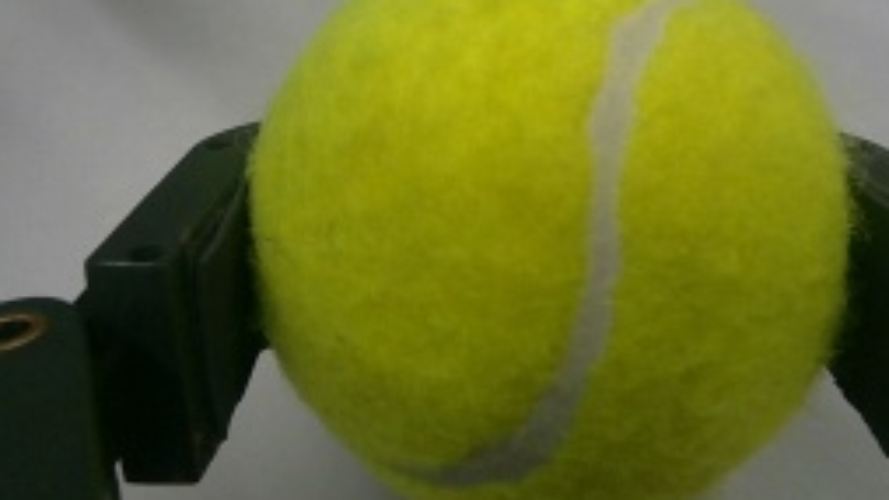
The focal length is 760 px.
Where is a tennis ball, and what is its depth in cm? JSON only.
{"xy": [547, 166], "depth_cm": 5.2}
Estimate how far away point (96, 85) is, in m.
0.19
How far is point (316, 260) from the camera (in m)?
0.06
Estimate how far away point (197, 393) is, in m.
0.07
